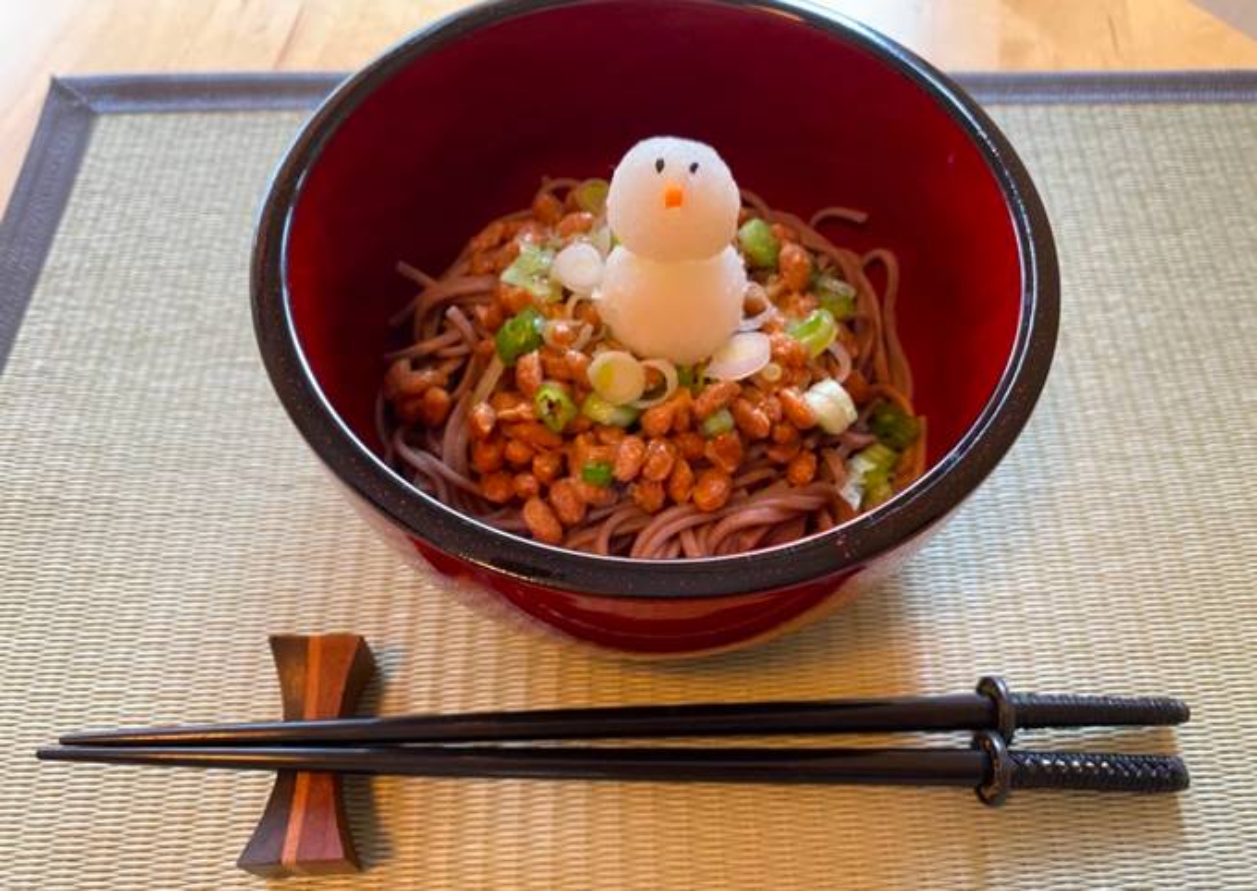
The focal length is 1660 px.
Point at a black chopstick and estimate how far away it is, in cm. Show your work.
Pixel: (684, 760)
Opposite edges: (47, 751), (1183, 769)
Size in the image = √((1183 − 47)² + (769 − 751)²) = 1136 px
True size ≈ 23.6 cm
Depth = focal length × true size ÷ size in the image = 1660 × 23.6 ÷ 1136 = 34.5 cm
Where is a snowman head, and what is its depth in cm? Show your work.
Pixel: (673, 200)
Opposite edges: (612, 180), (736, 222)
Size in the image = √((736 − 612)² + (222 − 180)²) = 131 px
True size ≈ 2.7 cm
Depth = focal length × true size ÷ size in the image = 1660 × 2.7 ÷ 131 = 34.2 cm
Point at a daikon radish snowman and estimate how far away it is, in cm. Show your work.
Pixel: (671, 252)
Opposite edges: (671, 137), (675, 363)
Size in the image = √((675 − 671)² + (363 − 137)²) = 226 px
True size ≈ 4.8 cm
Depth = focal length × true size ÷ size in the image = 1660 × 4.8 ÷ 226 = 35.3 cm
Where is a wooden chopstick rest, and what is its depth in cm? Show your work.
Pixel: (307, 793)
Opposite edges: (294, 875), (328, 634)
Size in the image = √((328 − 294)² + (875 − 634)²) = 243 px
True size ≈ 5.1 cm
Depth = focal length × true size ÷ size in the image = 1660 × 5.1 ÷ 243 = 34.8 cm
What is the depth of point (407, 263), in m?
0.415
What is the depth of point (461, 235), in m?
0.431
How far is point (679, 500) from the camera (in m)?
0.374
